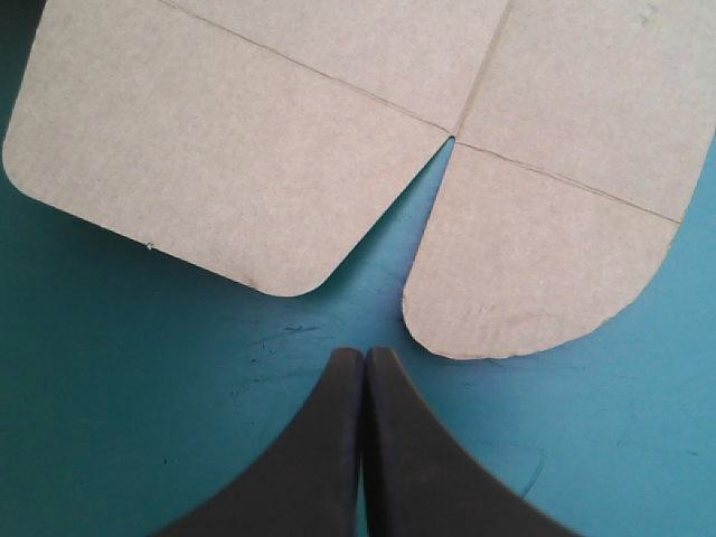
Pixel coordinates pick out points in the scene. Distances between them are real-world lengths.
1. The spot at pixel (686, 509) and the spot at pixel (554, 205): distance?
Around 13 cm, point to point.
2. I want to know how far the spot at pixel (554, 205) is from the camera.
23 cm, roughly.
3. Let me know whether the spot at pixel (335, 387) is farther from the camera than 4.7 cm.
yes
4. Let me know the depth of the spot at pixel (99, 116).
23 cm from the camera.
5. Range to the spot at pixel (279, 65)?
Around 24 cm.
6. How far does the camera sit from the spot at pixel (194, 505)?
It's roughly 23 cm from the lens.
7. Can you tell how far the spot at pixel (553, 167) is from the camera?
It's 23 cm away.
8. Distance of the spot at pixel (686, 509) from the lens?
Around 21 cm.
